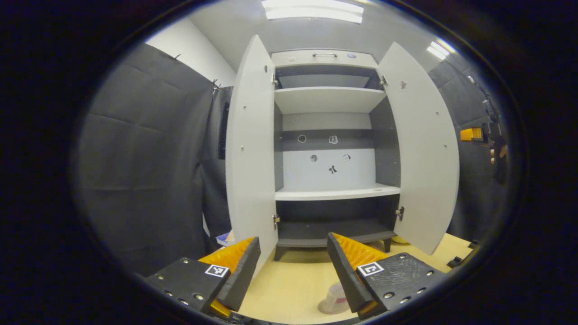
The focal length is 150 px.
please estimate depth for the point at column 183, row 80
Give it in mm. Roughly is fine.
approximately 715 millimetres

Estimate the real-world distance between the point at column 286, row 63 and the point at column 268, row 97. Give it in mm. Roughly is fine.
approximately 265 millimetres

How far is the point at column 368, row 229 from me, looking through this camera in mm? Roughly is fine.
approximately 445 millimetres

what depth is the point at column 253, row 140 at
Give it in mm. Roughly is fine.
approximately 334 millimetres

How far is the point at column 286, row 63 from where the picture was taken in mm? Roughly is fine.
approximately 503 millimetres

